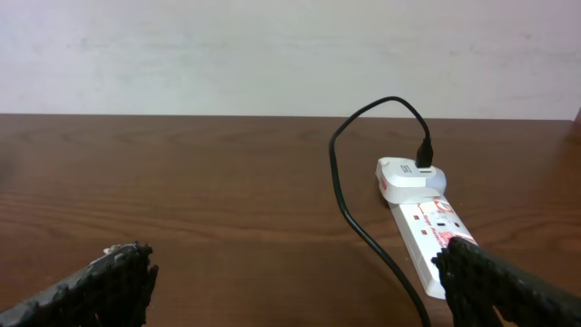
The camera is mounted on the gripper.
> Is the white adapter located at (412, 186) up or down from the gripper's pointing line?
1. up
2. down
2.
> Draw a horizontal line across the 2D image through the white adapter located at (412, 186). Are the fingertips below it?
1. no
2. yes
2.
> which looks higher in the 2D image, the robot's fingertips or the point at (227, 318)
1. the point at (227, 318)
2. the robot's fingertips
2.
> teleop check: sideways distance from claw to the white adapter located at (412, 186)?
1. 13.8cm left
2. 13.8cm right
2.
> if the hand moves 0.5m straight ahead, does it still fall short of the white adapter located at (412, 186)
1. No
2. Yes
1.
